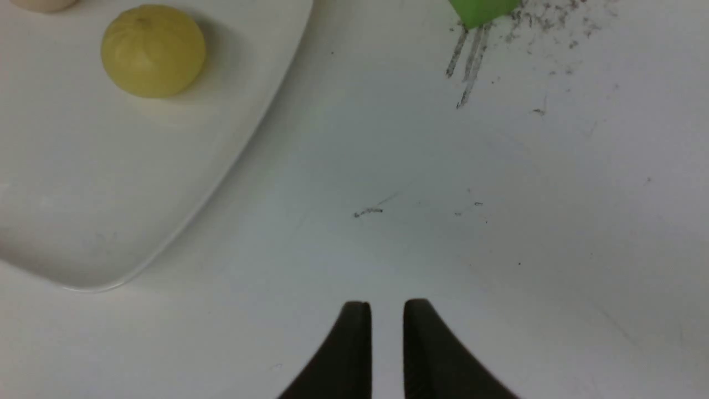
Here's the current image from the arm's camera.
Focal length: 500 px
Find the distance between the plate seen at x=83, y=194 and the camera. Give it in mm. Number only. 281
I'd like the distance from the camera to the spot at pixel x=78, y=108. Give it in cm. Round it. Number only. 29
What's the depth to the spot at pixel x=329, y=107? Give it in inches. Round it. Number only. 11
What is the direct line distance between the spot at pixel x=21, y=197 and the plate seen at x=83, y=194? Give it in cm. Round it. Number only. 3
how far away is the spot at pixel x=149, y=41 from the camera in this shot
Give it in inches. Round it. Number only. 10
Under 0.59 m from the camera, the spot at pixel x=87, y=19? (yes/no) yes
